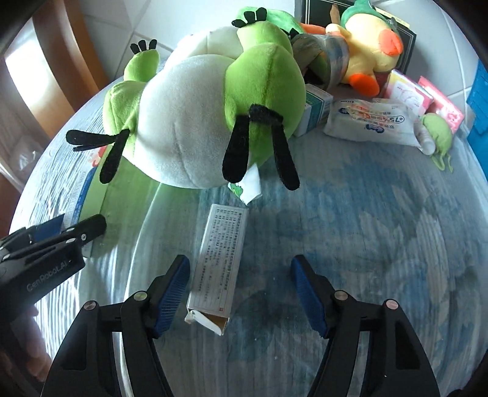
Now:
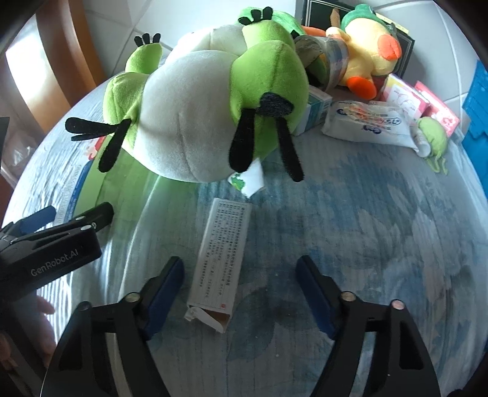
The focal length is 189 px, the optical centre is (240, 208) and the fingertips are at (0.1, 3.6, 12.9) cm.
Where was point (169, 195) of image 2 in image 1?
[170, 201]
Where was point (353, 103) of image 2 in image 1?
[355, 101]
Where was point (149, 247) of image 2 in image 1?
[151, 252]
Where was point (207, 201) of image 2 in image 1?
[207, 206]
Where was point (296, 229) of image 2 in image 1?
[295, 232]
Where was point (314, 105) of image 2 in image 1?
[315, 105]
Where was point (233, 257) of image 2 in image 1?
[230, 262]
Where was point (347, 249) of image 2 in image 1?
[347, 252]
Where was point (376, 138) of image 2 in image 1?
[379, 137]
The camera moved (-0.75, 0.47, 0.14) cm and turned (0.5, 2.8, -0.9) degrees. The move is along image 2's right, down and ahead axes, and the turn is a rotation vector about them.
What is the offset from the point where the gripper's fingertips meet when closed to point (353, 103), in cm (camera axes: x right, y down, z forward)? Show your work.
Match in image 1: (355, 101)
Lens distortion: too large to triangulate
Depth ≈ 17.2 cm
Right of the camera ≈ 13.7 cm
Down from the camera ≈ -12.7 cm
From the fingertips = (right, down, depth) - fingertips = (13.7, -12.7, 17.2) - (0.1, 3.6, 12.9) = (13.6, -16.3, 4.3) cm
Between the fingers? no
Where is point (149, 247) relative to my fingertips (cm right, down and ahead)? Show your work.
Match in image 1: (151, 252)
Lens distortion: noticeable, but triangulation still works here
Corrected for the turn = (151, 252) rotated by (-0.5, -2.8, 0.9) degrees = (139, 253)
Shift in x = 139 - 149 = -10 px
Pixels from centre = 139 - 240 = -101 px
Depth = (focal length × move right - pixels from centre × move ahead) / shift = (189 × (-0.75) - (-101) × 0.14) / (-10) = (-141.75 - (-14.14)) / (-10) = -127.61 / (-10) = 12.8 cm
Right of the camera ≈ -6.8 cm
Down from the camera ≈ 3.0 cm
From the fingertips = (right, down, depth) - fingertips = (-6.8, 3.0, 12.8) - (0.1, 3.6, 12.9) = (-6.9, -0.6, -0.1) cm
Between the fingers? no
